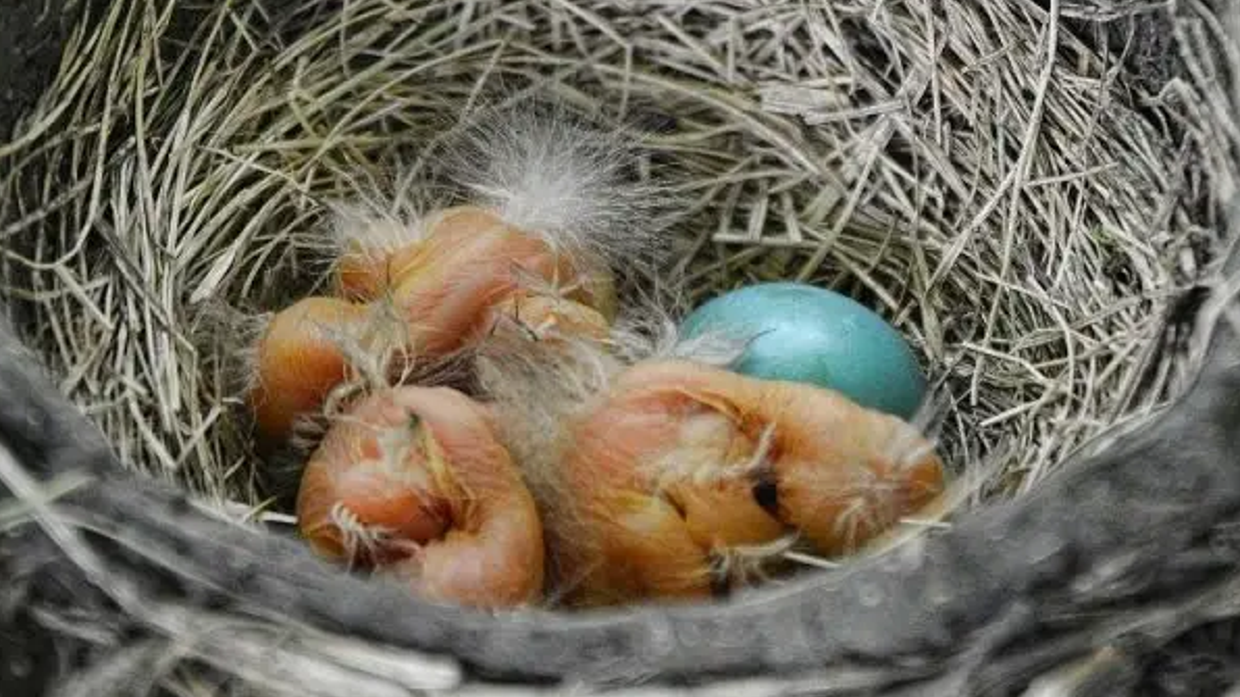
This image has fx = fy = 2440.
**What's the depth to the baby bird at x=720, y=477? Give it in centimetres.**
25.8 centimeters

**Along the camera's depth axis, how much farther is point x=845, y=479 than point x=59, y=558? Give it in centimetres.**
4.0 centimeters

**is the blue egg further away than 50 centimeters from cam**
no

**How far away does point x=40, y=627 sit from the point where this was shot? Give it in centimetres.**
22.3 centimeters

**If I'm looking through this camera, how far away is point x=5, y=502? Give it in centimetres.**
22.3 centimeters

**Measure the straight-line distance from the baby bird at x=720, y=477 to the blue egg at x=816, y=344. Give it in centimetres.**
3.5 centimeters

